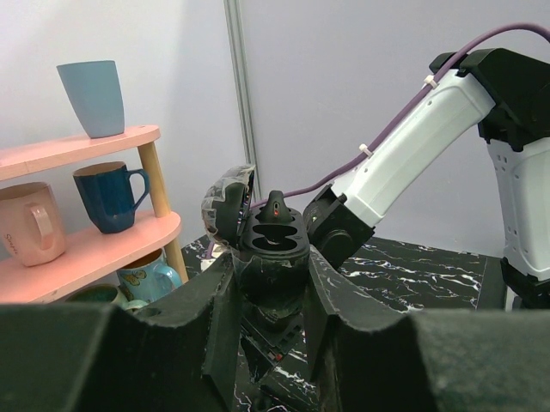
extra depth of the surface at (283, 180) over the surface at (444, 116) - 729mm.
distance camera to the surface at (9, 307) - 34mm.
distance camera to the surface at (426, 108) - 338mm.
